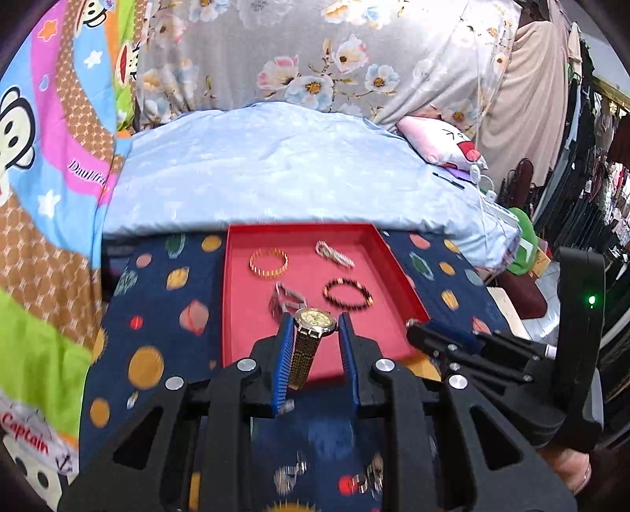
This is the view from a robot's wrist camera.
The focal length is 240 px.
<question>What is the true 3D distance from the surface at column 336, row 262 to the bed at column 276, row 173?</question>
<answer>~10.6 inches.</answer>
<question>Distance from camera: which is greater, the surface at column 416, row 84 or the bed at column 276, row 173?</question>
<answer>The surface at column 416, row 84.</answer>
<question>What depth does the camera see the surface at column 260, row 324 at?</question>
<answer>~11.4 inches.</answer>
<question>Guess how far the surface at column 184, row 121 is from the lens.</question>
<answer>~29.6 inches.</answer>
